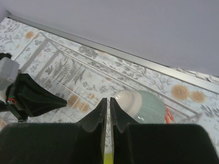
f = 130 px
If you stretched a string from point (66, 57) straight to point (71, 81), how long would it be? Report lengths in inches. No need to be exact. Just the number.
4
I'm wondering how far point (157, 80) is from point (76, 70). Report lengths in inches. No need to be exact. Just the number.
10
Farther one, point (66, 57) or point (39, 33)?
point (39, 33)
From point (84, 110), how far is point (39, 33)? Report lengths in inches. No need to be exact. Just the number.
16
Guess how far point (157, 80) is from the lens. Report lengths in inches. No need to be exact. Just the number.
14
